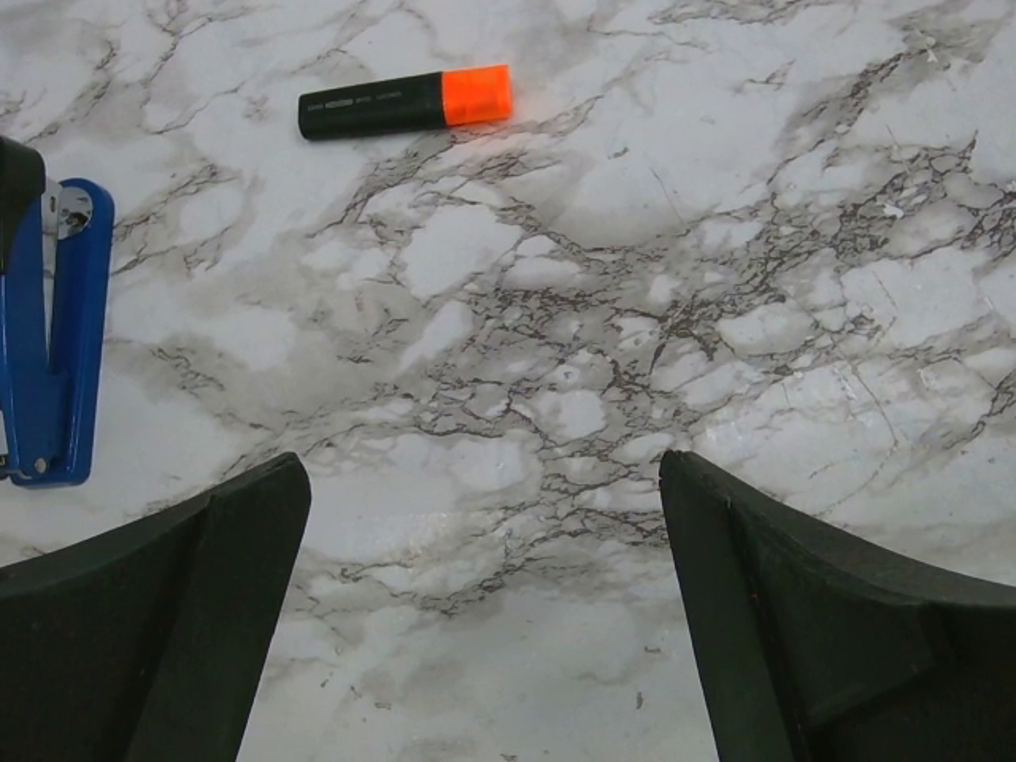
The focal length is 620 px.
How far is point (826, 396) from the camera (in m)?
0.264
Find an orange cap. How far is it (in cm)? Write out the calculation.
Position in the image: (473, 94)
Edge pixels: (443, 99), (510, 91)
Span in the image = sqrt((510 - 443)^2 + (99 - 91)^2) = 67 px
Real span ≈ 3.2 cm
Depth = focal length * real span / span in the image = 620 * 3.2 / 67 = 29.6 cm
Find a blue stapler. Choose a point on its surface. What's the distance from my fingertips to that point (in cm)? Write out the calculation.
Where the fingertips would meet: pixel (483, 467), depth ≈ 14.9 cm
Blue stapler: pixel (54, 223), depth ≈ 28.8 cm
Forward = object depth - fingertip depth = 28.8 - 14.9 = 13.9 cm
Right of the fingertips ≈ -20.8 cm
Down from the fingertips ≈ -9.6 cm
Total distance = sqrt(forward^2 + right^2 + down^2) = sqrt(13.9^2 + (-20.8)^2 + (-9.6)^2) = 26.8 cm
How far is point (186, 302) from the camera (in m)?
0.297
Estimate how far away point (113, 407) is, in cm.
28.7
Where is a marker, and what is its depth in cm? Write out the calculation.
Position in the image: (442, 99)
Edge pixels: (299, 120), (510, 90)
Span in the image = sqrt((510 - 299)^2 + (120 - 90)^2) = 213 px
Real span ≈ 10.4 cm
Depth = focal length * real span / span in the image = 620 * 10.4 / 213 = 30.3 cm
